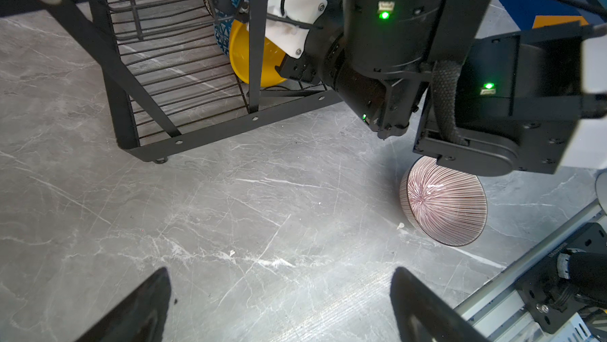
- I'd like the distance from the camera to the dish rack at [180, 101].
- 34.1 centimetres
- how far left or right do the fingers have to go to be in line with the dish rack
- Left: 15.5 centimetres
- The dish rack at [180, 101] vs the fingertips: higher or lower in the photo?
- Higher
